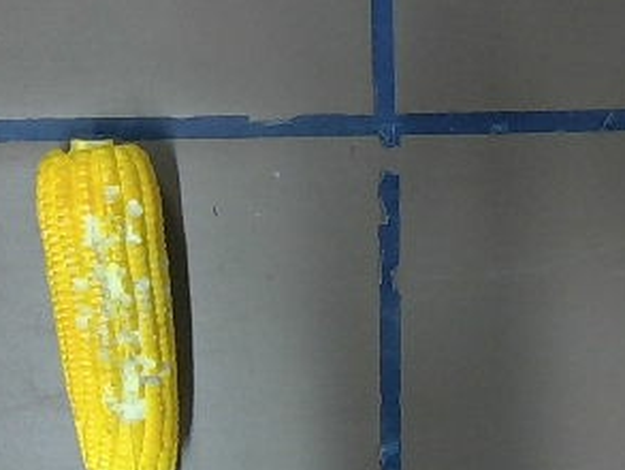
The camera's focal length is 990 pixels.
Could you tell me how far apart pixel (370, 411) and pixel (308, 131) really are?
13.6 centimetres
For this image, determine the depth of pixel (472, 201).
45.8 centimetres
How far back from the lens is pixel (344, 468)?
47.3 centimetres
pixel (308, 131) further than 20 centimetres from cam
yes
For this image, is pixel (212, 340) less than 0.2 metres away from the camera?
no
